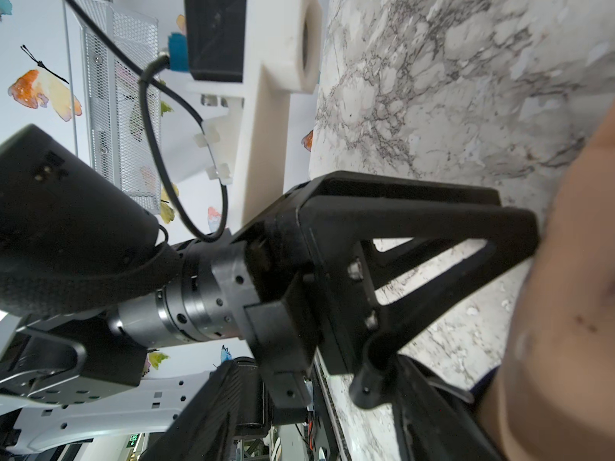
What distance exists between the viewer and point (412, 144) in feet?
0.68

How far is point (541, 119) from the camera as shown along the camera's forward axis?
0.385ft

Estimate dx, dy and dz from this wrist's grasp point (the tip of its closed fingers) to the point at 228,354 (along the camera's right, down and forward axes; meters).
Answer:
(-0.187, 0.224, 0.515)

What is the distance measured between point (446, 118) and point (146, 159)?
56.7 cm

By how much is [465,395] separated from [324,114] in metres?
0.44

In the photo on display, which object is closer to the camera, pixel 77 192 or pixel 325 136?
pixel 77 192

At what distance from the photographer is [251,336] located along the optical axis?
0.09 m

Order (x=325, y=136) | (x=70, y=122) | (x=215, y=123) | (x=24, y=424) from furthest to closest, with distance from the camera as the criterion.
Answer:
1. (x=70, y=122)
2. (x=325, y=136)
3. (x=24, y=424)
4. (x=215, y=123)

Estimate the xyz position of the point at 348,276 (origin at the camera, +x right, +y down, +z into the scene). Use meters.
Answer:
(0.014, 0.014, 0.088)

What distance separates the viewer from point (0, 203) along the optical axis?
0.08 m

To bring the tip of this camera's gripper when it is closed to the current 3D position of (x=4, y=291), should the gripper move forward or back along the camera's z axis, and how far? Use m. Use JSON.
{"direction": "back", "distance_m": 0.018}

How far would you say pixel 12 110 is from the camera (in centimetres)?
47.7

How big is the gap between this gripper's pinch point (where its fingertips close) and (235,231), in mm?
58

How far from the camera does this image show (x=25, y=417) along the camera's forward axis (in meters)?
0.26

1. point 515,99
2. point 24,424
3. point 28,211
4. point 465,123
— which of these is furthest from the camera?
point 24,424

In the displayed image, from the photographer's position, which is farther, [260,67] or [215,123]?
[215,123]

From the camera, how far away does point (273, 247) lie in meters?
0.09

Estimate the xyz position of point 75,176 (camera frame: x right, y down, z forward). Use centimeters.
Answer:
(-8.4, -1.8, 9.3)

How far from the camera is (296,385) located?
8.9cm

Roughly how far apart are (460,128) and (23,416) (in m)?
0.47

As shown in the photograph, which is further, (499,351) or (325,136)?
(325,136)

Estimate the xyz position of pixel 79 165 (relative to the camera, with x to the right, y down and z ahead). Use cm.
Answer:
(-8.5, -2.2, 9.5)

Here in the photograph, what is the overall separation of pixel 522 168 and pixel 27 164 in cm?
19.7

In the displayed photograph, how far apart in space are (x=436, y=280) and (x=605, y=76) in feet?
0.32

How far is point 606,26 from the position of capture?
9.7 cm

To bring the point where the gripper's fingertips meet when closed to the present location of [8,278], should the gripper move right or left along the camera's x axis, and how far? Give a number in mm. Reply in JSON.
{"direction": "left", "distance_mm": 90}
